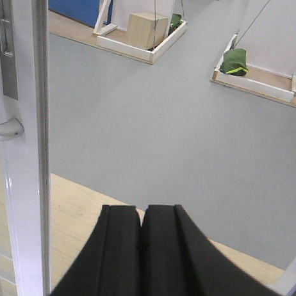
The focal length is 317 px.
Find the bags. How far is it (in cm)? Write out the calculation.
Position in the image: (233, 62)
Endpoints: (222, 63), (246, 63)
Size in the image = 246 - 222 = 24 px
Real size ≈ 19.3 cm
Distance from the camera = focal length · real size / size in the image = 317 · 19.3 / 24 = 254.9 cm
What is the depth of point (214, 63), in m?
2.95
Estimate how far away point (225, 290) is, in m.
0.07
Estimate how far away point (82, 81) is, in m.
2.25
